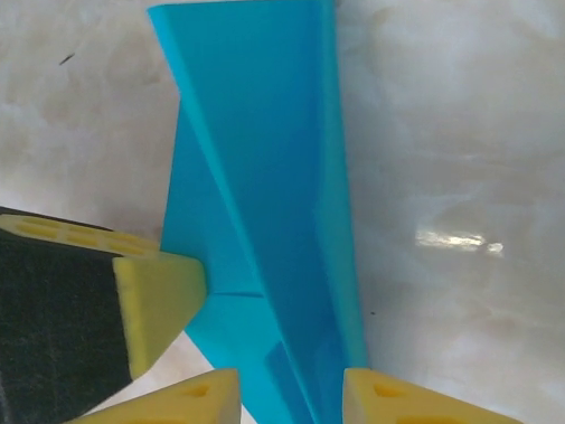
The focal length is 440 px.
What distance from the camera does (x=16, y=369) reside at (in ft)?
0.328

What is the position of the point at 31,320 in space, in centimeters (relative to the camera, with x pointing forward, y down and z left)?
(10.3, 2.6, 5.9)

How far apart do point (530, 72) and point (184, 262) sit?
12.3 cm

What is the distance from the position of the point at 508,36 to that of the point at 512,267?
6.9 cm

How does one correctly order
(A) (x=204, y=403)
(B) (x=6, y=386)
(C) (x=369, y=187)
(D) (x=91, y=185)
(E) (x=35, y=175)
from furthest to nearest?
(E) (x=35, y=175) → (D) (x=91, y=185) → (C) (x=369, y=187) → (B) (x=6, y=386) → (A) (x=204, y=403)

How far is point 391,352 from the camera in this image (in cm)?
14.3

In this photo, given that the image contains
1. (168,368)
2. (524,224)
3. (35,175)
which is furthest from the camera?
(35,175)

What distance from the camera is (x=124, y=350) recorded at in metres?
0.115

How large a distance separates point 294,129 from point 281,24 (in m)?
0.032

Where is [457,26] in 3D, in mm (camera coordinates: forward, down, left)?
(137, -58, -55)

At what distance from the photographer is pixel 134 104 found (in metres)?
0.203

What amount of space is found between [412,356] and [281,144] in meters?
0.079

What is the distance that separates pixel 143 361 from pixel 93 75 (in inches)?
6.13

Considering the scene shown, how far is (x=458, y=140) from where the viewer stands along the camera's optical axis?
0.136m

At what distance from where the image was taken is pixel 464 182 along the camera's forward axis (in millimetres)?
134

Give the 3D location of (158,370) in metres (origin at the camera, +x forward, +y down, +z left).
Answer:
(0.192, 0.070, 0.054)

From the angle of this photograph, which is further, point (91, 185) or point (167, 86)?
point (91, 185)

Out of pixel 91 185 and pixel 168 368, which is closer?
pixel 168 368

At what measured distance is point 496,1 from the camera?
13.2cm

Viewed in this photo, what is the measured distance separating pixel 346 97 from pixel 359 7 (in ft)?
0.103

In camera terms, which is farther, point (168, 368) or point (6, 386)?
point (168, 368)

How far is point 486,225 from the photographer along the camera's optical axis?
0.131 m

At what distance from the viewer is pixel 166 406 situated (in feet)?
0.237
